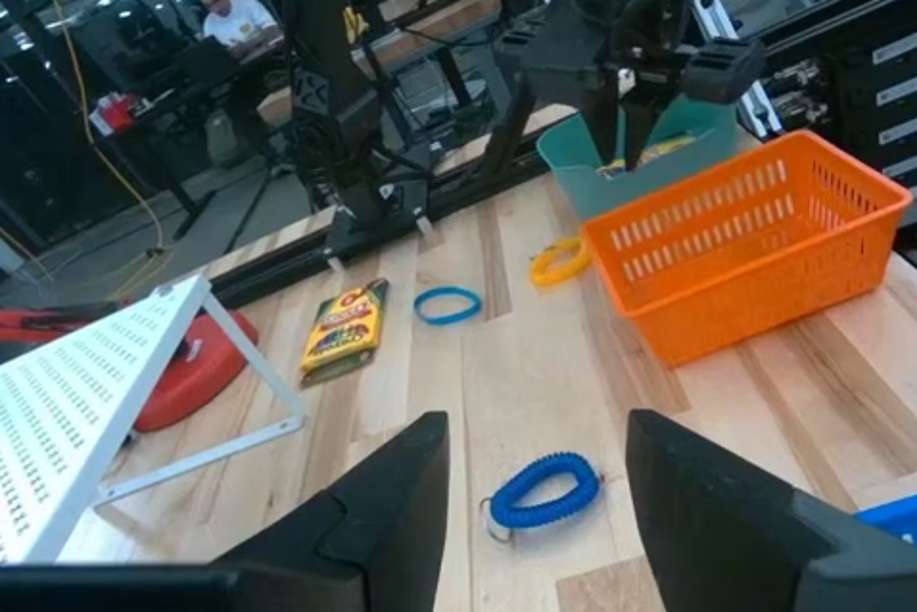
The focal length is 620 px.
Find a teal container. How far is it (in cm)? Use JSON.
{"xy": [703, 119], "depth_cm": 52.5}
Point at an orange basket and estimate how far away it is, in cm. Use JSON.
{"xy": [797, 252], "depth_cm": 30.9}
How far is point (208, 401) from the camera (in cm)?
56.6
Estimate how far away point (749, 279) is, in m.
0.32
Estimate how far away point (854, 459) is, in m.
0.27
